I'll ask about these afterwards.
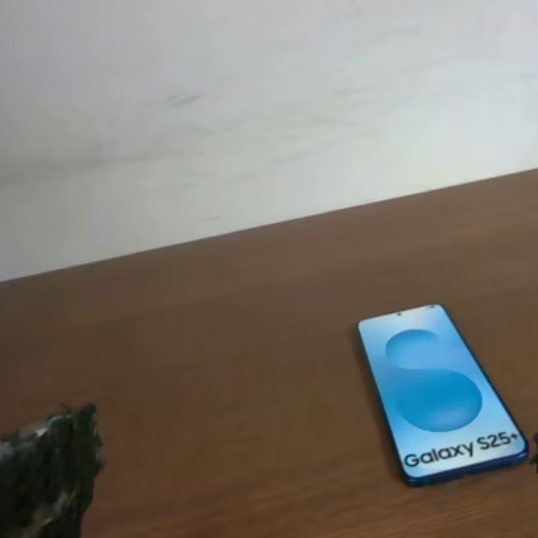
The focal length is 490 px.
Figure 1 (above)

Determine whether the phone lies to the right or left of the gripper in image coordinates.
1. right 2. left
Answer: 1.
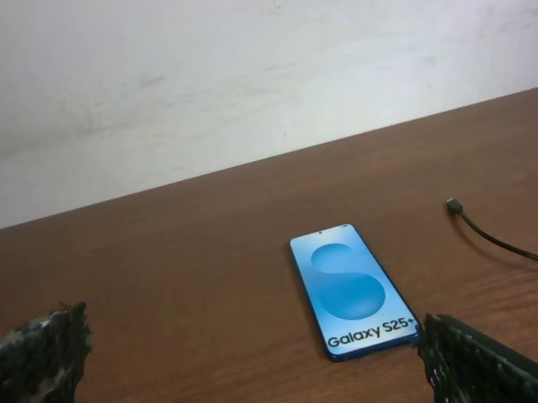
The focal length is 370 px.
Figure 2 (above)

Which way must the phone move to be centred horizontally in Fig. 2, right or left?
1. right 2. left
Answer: 2.
